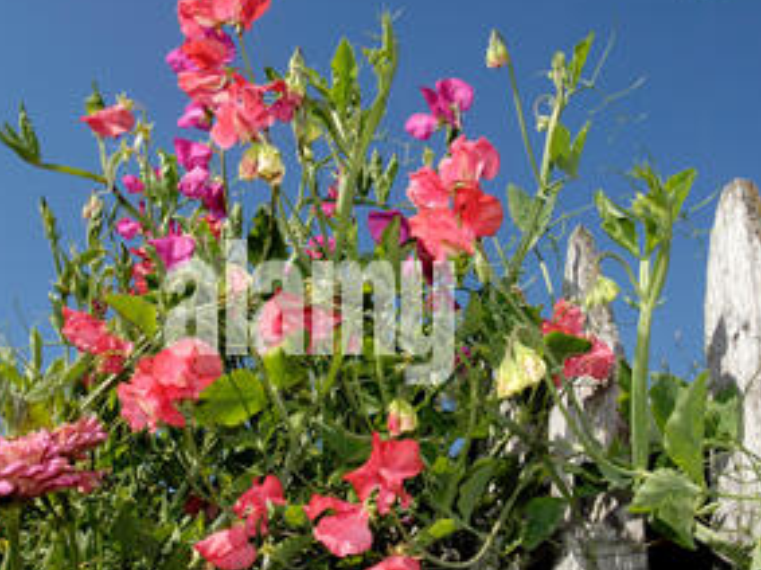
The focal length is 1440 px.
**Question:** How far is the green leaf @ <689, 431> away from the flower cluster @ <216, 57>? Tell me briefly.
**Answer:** Around 38.3 centimetres.

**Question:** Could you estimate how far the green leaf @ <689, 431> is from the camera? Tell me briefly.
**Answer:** 90.6 centimetres from the camera.

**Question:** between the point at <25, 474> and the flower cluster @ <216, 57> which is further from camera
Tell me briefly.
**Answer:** The flower cluster @ <216, 57> is further.

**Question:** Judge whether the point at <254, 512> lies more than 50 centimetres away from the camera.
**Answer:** yes

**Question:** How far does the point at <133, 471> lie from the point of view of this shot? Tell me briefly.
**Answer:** I'd say 108.0 centimetres.

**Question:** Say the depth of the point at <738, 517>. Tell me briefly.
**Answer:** I'd say 95.6 centimetres.

